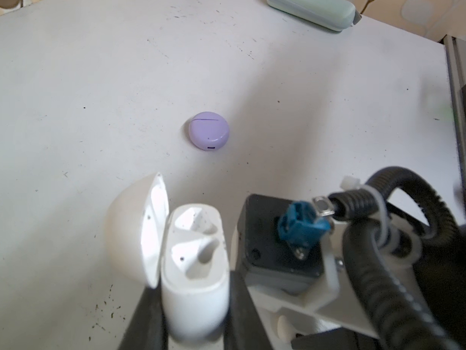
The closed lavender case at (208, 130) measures 5 centimetres across.
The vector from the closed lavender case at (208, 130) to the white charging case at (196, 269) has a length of 23 centimetres.
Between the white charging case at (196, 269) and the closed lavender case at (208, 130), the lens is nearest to the white charging case.
